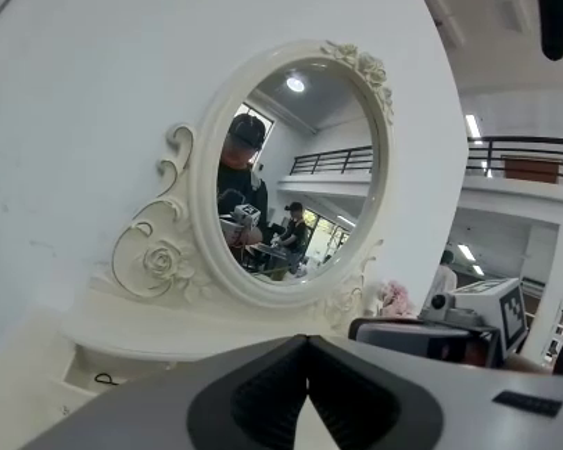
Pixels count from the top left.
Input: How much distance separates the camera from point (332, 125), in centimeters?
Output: 53.3 cm
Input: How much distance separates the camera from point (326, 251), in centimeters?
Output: 57.9 cm
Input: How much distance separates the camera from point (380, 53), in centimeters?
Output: 49.5 cm
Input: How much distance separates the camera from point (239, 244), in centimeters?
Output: 44.5 cm
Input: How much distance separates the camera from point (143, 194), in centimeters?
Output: 35.5 cm
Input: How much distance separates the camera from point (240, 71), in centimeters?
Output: 34.9 cm
